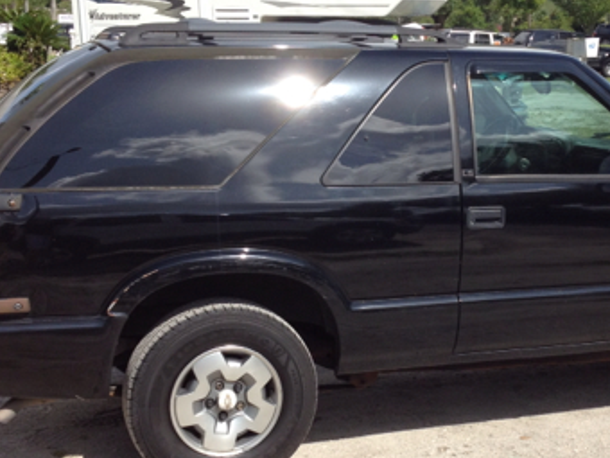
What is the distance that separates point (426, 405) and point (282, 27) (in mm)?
2037

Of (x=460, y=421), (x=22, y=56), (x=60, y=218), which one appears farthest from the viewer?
(x=22, y=56)

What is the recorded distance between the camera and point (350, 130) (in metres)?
4.51

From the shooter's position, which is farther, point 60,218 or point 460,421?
point 460,421

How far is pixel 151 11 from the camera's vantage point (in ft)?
55.8

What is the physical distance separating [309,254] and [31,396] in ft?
4.05

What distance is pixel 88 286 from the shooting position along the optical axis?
4.26 metres

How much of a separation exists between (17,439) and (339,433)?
151cm

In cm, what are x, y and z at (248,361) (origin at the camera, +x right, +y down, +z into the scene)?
(-23, 54, 440)

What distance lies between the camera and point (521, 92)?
190 inches

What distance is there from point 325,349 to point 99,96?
1456 millimetres

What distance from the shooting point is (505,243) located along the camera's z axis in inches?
182

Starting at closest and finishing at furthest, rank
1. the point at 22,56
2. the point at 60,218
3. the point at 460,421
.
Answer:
the point at 60,218 < the point at 460,421 < the point at 22,56

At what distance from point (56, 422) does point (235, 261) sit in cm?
158

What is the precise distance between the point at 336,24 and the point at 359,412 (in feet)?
6.29

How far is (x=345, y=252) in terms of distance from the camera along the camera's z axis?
4.43 meters

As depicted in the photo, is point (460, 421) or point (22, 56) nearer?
point (460, 421)

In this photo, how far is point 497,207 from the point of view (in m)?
4.59

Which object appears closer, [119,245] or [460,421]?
[119,245]

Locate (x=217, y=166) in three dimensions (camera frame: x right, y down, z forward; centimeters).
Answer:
(-35, -25, 438)

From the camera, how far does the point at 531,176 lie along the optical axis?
468 cm

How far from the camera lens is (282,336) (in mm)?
4421

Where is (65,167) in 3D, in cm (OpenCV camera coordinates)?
(-92, -23, 426)
